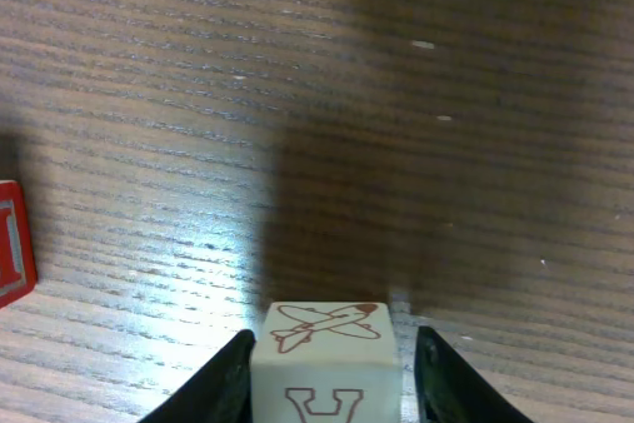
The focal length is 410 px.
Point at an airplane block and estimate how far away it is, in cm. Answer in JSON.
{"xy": [325, 367], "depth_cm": 8.0}
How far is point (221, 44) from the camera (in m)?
0.096
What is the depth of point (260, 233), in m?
0.104
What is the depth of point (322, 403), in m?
0.080
